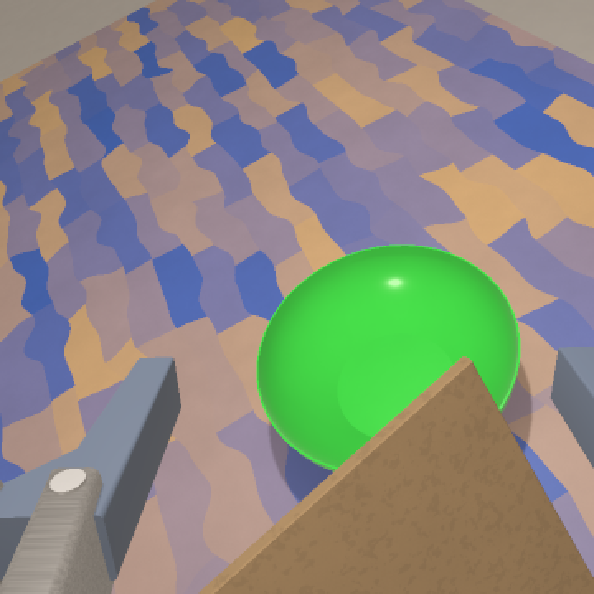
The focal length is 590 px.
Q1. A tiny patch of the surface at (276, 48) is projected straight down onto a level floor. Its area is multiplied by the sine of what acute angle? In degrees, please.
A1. 90

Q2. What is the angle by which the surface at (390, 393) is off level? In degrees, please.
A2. 0

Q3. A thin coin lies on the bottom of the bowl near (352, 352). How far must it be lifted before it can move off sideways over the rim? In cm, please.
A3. 5.0

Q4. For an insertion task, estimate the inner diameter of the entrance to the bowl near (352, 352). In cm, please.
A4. 16.3

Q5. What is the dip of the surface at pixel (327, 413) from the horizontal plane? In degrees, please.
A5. 33

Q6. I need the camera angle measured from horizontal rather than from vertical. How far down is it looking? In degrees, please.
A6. 48

